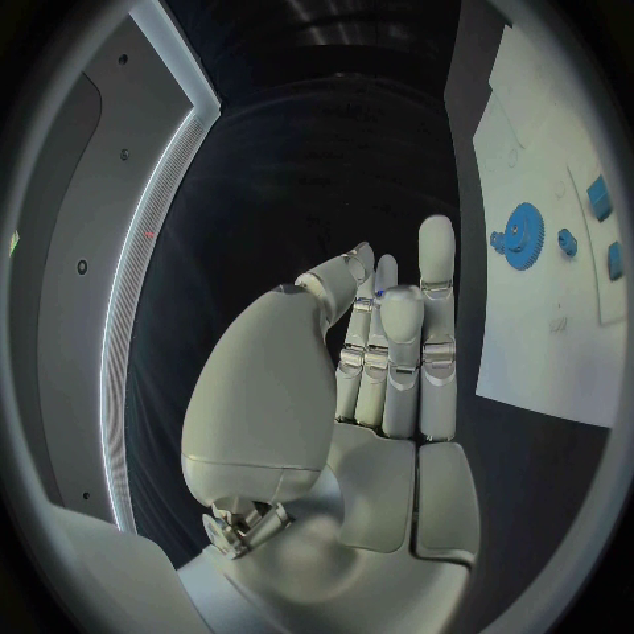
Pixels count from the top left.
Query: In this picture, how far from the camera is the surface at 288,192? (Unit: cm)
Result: It's roughly 69.8 cm from the lens.
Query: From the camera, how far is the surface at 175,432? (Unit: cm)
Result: Depth: 72.1 cm.
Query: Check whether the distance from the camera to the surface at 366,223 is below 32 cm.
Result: no
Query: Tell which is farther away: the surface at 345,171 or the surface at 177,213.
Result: The farther one is the surface at 177,213.
